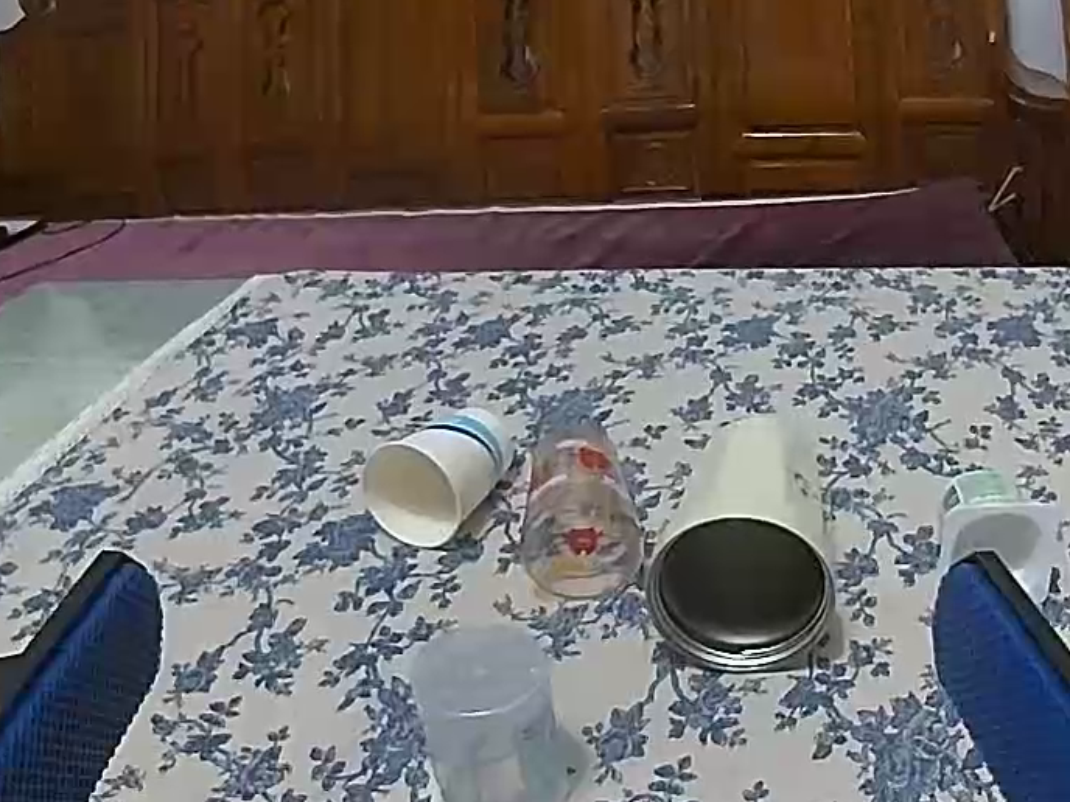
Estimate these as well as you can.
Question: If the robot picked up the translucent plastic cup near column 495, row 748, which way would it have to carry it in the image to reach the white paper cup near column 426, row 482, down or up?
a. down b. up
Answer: b. up

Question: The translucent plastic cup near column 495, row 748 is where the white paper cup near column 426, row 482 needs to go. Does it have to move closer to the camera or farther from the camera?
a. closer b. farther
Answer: a. closer

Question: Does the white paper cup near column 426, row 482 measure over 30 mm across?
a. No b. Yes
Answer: b. Yes

